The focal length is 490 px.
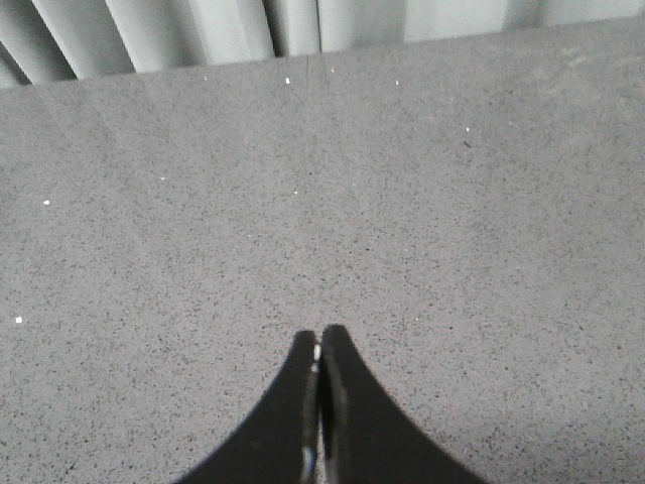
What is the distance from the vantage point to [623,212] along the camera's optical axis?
0.43 metres

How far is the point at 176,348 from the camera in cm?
40.8

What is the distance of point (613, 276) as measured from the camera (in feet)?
1.31

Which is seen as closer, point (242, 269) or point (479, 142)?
point (242, 269)

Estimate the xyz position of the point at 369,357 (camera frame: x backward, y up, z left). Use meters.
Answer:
(-0.383, -0.098, -0.039)

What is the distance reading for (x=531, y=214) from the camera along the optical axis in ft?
1.46

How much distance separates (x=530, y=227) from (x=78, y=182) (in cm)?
46.2

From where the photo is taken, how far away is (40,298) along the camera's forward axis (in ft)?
1.49

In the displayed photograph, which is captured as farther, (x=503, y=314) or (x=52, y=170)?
(x=52, y=170)

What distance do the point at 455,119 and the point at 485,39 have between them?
14.7 centimetres

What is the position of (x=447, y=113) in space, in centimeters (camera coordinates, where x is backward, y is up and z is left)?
(-53.6, 12.6, -13.8)

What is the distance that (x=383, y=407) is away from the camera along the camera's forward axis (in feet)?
0.26

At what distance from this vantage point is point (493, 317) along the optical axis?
0.39 metres

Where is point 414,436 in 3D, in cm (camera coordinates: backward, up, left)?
(-7.1, -2.9, -1.4)

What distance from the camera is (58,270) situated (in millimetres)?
473

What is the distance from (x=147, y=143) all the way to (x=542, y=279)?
43.2 cm

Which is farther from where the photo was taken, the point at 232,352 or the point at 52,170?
the point at 52,170

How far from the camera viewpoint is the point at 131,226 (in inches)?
19.50

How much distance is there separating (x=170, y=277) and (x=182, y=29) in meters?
0.36

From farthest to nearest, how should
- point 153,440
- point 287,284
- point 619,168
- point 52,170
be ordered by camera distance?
point 52,170
point 619,168
point 287,284
point 153,440

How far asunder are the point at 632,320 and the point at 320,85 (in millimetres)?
397

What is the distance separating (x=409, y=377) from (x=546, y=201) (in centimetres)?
21.0

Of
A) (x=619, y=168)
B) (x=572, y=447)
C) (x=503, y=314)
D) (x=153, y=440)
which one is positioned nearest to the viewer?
(x=572, y=447)
